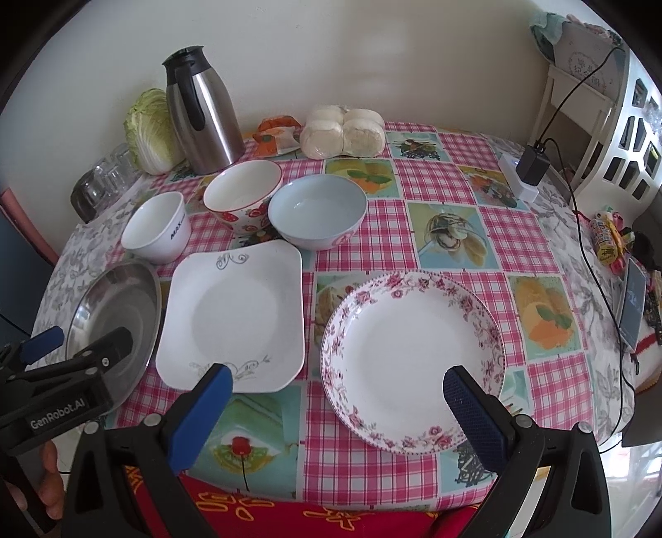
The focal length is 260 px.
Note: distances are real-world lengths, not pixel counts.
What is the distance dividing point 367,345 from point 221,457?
0.624 feet

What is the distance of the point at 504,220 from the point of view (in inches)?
13.02

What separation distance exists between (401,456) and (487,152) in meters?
0.587

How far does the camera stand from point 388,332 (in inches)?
10.02

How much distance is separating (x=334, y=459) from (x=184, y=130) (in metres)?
0.562

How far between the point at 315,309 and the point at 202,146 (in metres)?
0.400

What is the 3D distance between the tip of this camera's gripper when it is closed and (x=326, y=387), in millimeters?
92

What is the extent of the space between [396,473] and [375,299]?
0.178 m

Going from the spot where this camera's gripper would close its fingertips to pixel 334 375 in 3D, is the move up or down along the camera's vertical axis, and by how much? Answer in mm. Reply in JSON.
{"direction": "down", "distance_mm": 40}

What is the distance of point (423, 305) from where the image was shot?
26.4 cm

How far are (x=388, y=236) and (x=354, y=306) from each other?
0.121 metres

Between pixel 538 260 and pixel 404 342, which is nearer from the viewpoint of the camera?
pixel 404 342

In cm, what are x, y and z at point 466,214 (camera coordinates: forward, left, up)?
(33.7, -19.8, 11.6)

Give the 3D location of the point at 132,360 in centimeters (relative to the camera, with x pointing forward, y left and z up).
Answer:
(24.9, 27.1, -9.1)

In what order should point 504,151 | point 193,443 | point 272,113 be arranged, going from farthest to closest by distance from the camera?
point 272,113
point 504,151
point 193,443

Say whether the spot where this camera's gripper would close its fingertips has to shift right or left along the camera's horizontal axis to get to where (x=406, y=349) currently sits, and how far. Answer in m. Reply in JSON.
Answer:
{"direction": "right", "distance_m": 0.070}

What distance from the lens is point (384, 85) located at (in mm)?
445

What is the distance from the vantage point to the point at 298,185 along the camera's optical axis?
306mm

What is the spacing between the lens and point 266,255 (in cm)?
28.7

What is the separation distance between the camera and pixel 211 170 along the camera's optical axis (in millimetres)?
432

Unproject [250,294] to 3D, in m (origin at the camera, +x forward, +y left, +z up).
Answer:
(0.282, 0.099, -0.003)

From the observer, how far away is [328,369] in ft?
0.727

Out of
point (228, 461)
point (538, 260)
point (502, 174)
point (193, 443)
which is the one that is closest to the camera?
point (193, 443)

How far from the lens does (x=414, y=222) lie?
0.333 m

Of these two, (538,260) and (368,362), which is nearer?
(368,362)

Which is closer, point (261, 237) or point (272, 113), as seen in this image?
point (261, 237)

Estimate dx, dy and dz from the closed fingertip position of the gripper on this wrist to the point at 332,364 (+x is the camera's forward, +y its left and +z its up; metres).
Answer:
(0.099, 0.004, -0.031)
